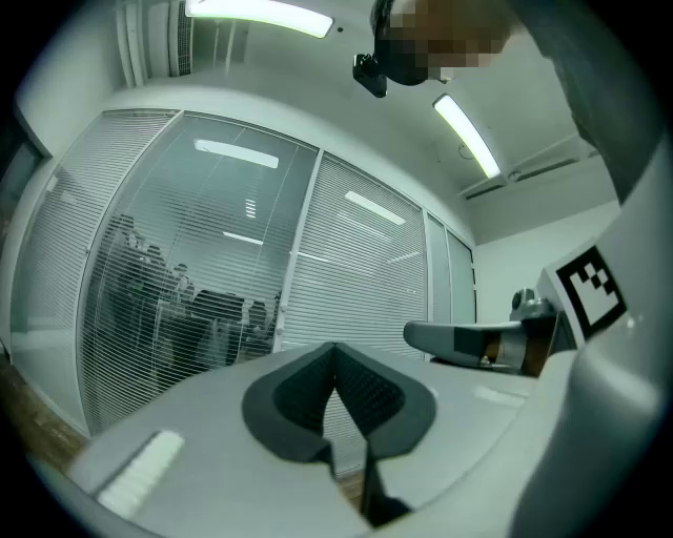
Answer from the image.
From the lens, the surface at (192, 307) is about 54.5 centimeters away.
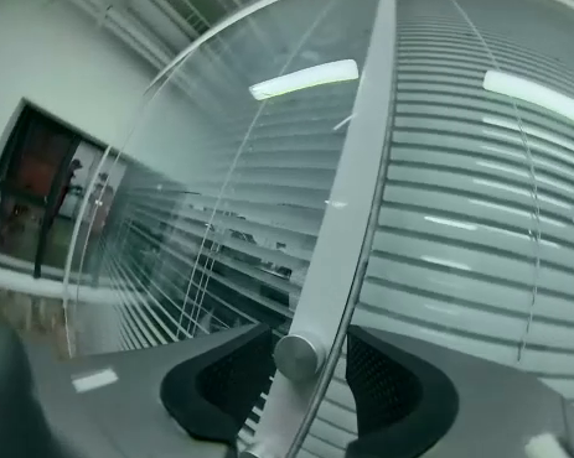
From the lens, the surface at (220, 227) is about 23.3 centimeters away.
